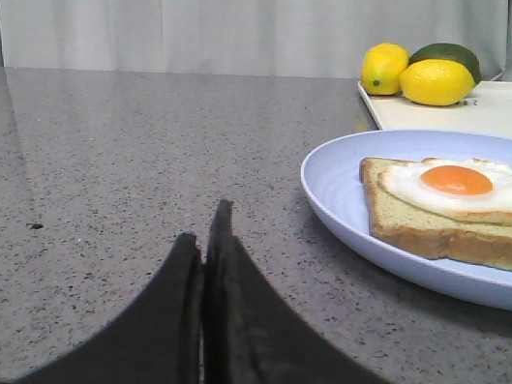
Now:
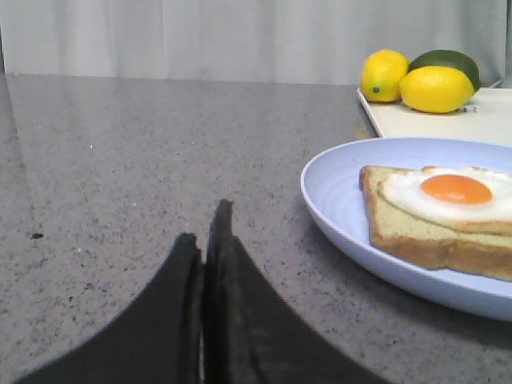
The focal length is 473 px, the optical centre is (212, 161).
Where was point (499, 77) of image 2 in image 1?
[500, 70]
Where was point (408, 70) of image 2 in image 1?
[409, 63]
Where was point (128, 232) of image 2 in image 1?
[127, 223]
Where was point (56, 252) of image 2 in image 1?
[56, 243]
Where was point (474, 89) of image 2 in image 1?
[475, 82]
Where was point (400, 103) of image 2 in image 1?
[400, 95]
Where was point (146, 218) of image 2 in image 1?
[146, 209]
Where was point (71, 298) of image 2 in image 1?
[71, 287]
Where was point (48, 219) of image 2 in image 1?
[48, 210]
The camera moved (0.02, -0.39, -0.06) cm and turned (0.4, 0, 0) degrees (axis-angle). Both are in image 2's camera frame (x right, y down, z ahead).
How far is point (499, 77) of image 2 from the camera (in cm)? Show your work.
Same point in image 1: (500, 70)
Lens distortion: small
Without the rotation = (500, 70) rotated by (-0.4, 0, 0) degrees = (500, 73)
Shift in y = 73 - 77 = -4 px, too small to triangulate
Depth by eye ≈ 72.0 cm
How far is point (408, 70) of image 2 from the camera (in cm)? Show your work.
Same point in image 1: (409, 63)
Lens distortion: small
Without the rotation = (409, 63) rotated by (-0.4, 0, 0) degrees = (409, 66)
Shift in y = 66 - 70 = -4 px, too small to triangulate
Depth by eye ≈ 63.1 cm
